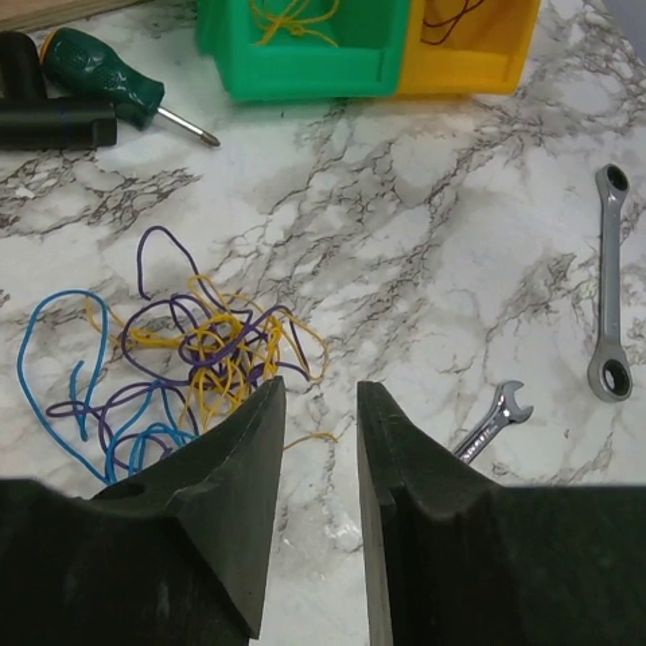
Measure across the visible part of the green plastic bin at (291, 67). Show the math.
True size ~ 13.1 cm
Edges: (201, 50), (403, 50)
Apparent size = 403 - 201 = 202 px
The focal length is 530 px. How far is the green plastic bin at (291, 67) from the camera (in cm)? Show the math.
Depth = focal length * true size / apparent size = 530 * 13.1 / 202 = 34.4 cm
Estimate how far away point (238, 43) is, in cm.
29.3
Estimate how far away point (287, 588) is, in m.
0.264
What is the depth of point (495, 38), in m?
0.410
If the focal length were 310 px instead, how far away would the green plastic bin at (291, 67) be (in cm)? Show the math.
Depth = focal length * true size / apparent size = 310 * 13.1 / 202 = 20.1 cm
